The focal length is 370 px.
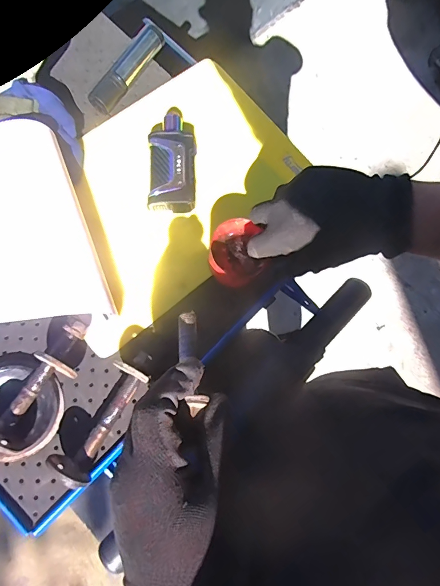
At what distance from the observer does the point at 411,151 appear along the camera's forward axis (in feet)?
5.003

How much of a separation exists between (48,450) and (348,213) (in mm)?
367

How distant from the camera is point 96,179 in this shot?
1.464 feet

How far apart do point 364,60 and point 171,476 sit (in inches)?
77.11

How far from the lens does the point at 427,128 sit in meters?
1.559

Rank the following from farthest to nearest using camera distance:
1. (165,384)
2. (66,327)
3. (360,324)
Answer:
(360,324)
(66,327)
(165,384)

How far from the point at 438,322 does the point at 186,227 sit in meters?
1.276

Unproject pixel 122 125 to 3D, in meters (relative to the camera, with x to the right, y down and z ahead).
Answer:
(-0.122, -0.210, 0.468)

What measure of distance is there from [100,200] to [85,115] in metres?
0.121

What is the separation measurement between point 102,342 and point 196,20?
1420mm

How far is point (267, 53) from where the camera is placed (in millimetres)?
1607

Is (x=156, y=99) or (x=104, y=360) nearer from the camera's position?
(x=104, y=360)

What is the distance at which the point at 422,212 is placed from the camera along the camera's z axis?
0.977 ft

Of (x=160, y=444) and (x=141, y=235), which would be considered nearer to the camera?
(x=160, y=444)

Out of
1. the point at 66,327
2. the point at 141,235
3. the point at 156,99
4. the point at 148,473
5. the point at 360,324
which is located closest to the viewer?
the point at 148,473

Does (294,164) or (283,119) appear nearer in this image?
(294,164)

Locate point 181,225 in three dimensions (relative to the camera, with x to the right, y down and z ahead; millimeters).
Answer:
(-45, -79, 438)

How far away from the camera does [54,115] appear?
1.415ft

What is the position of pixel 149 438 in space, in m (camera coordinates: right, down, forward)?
(-0.041, 0.084, 0.215)

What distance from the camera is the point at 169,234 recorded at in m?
0.437

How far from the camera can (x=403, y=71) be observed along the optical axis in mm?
1615

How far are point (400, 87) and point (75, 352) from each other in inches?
70.90

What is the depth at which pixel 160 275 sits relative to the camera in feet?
1.398
